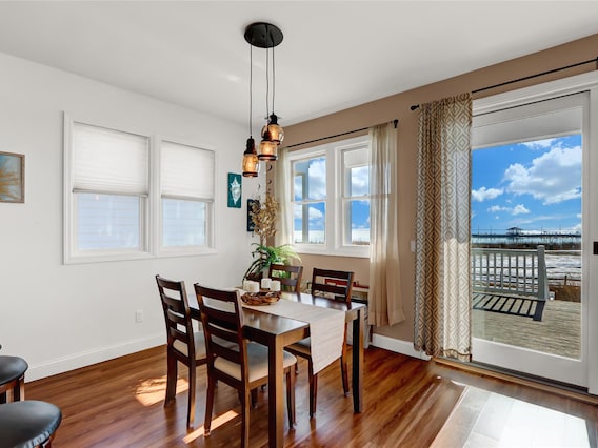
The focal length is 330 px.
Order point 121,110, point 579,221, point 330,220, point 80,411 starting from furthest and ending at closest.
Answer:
point 330,220, point 121,110, point 579,221, point 80,411

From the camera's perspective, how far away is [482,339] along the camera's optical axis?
3167 mm

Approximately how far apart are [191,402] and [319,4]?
2758 millimetres

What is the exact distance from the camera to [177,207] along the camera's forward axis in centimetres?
396

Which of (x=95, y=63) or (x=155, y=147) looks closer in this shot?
(x=95, y=63)

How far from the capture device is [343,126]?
4.09 m

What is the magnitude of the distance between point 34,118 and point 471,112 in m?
3.88

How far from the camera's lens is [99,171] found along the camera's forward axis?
10.7 ft

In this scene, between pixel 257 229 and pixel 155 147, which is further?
pixel 257 229

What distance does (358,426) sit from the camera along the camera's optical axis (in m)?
2.23

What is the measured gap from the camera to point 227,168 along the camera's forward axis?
4.43 meters

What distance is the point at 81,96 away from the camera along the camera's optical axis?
3073mm

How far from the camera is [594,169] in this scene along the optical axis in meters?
2.61

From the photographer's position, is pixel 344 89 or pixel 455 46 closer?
pixel 455 46

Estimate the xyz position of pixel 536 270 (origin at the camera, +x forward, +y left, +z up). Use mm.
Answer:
(2966, -2063, -408)

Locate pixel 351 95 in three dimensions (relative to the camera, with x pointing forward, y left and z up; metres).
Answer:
(3.66, -0.57, 1.42)

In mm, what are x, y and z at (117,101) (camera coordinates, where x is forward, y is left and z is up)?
(3326, 1878, 1266)

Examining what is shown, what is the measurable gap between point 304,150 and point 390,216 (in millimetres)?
1569

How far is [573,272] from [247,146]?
9.24ft

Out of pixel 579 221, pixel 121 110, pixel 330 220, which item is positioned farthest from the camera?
pixel 330 220

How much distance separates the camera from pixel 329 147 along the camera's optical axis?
4.25 m

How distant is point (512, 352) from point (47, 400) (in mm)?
3847

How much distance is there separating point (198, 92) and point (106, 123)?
3.21ft
